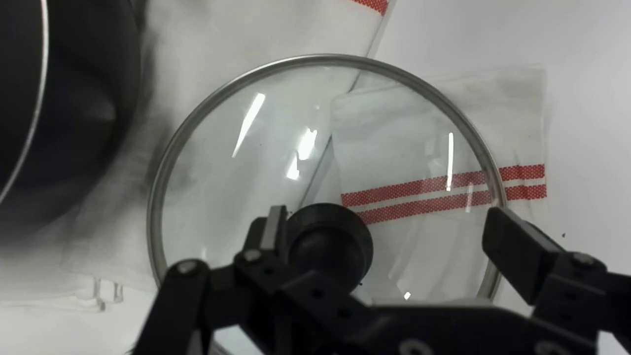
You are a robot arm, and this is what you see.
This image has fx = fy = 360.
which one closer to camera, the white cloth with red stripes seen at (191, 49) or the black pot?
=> black pot
